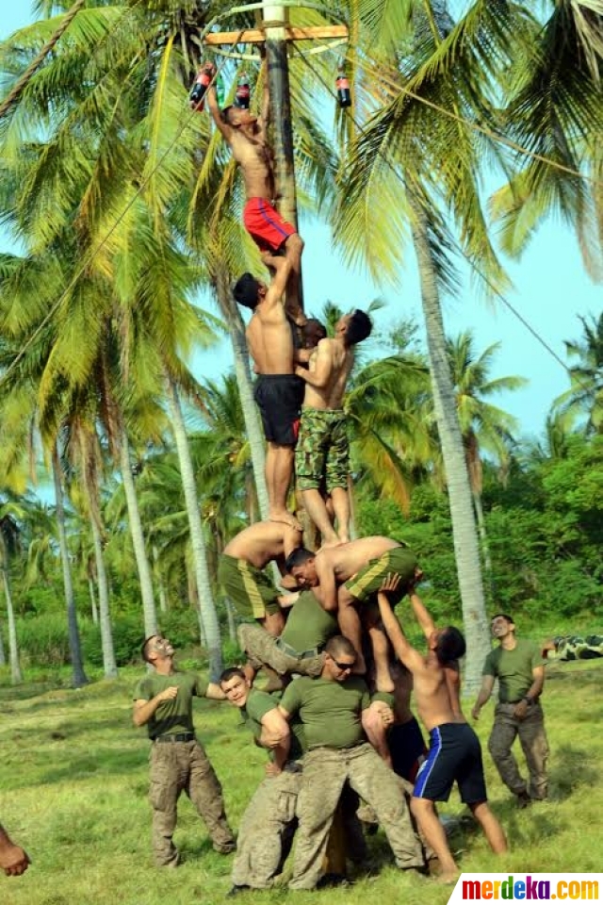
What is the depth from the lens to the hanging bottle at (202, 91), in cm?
975.0
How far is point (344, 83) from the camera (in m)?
10.039
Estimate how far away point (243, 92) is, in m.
10.172
